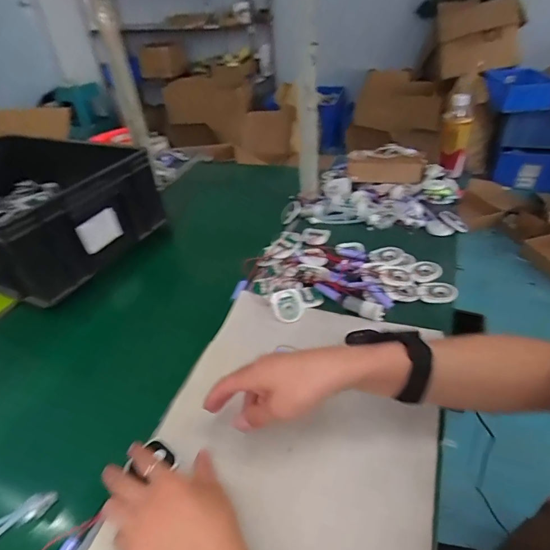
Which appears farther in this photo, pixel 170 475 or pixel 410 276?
pixel 410 276

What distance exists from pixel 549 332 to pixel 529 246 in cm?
45.1

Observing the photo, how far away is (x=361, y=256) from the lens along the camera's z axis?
0.730 meters

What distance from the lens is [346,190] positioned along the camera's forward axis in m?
0.904

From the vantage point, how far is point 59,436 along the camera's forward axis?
2.767 feet

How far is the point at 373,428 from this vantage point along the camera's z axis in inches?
18.30

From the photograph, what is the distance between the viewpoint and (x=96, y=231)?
2.528ft

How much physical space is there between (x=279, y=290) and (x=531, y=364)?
38.6 cm

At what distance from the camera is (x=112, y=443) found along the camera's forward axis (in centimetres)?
92.3

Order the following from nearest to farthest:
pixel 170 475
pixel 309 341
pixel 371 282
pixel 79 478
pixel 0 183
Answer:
pixel 170 475, pixel 309 341, pixel 371 282, pixel 79 478, pixel 0 183

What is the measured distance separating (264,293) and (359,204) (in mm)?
330

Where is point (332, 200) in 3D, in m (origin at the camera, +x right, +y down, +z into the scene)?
(0.135, -0.169, 0.897)

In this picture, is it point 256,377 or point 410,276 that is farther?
point 410,276

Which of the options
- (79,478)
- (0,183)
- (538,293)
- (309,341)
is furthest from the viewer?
(538,293)

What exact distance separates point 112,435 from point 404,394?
0.810 meters

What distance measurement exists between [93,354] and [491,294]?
6.060ft

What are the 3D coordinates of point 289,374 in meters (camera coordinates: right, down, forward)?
(0.015, 0.099, 0.374)

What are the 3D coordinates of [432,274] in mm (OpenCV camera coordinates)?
(283, 0, 684)

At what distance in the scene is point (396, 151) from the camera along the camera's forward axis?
37.56 inches

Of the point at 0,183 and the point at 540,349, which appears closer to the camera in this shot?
the point at 540,349

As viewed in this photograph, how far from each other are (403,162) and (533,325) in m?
1.506

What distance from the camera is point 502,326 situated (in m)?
1.861

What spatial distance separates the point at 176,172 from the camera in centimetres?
119.7
